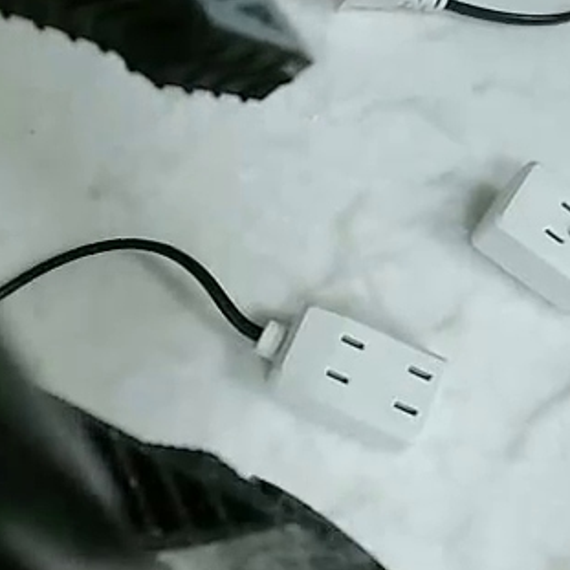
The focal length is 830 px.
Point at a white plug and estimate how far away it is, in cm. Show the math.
Position in the image: (358, 378)
Edge pixels: (283, 348), (428, 410)
Size in pixels = sqrt((428 - 283)^2 + (410 - 348)^2) = 158 px
Physical size ≈ 4.8 cm
Distance = focal length * physical size / size in pixels = 830 * 4.8 / 158 = 25.2 cm
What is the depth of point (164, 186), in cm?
28.4
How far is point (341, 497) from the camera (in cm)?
25.7
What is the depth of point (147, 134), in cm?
29.1
